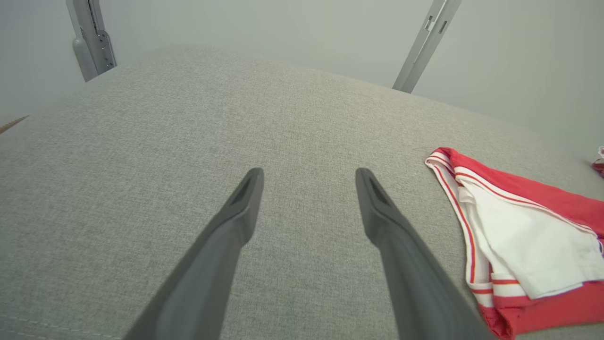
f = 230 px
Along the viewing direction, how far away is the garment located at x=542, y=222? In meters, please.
About 0.224 meters.
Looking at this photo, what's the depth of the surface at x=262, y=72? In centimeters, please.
About 37.9 centimeters.
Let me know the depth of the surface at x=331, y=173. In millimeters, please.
About 235 millimeters.
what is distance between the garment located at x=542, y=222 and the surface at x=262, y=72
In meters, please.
About 0.407 meters.
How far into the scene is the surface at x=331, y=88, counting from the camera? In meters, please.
About 0.391 meters.
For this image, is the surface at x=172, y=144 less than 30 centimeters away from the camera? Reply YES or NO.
YES.
